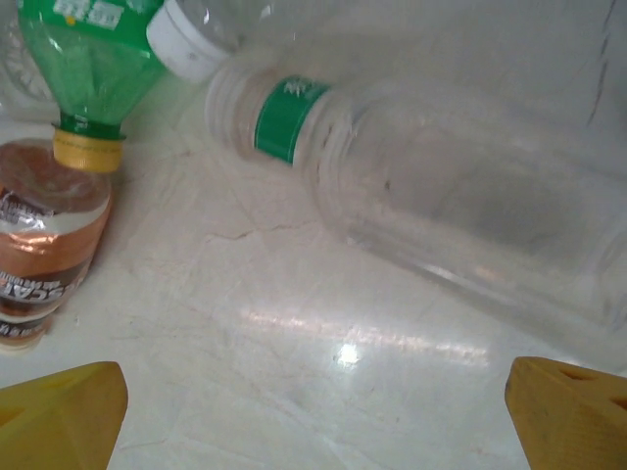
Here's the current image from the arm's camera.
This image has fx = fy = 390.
If the gripper's shell got scuffed by the brown bottle at (55, 206), which side, left or right in the camera's view, would the scuff most likely be on?
=> left
Is it false that the crushed green bottle at (94, 58) sits right of the photo's centre?
=> yes
Which side should I shove the brown bottle at (55, 206) from, right or left, so it slides out of the frame across the closer side edge?
=> right
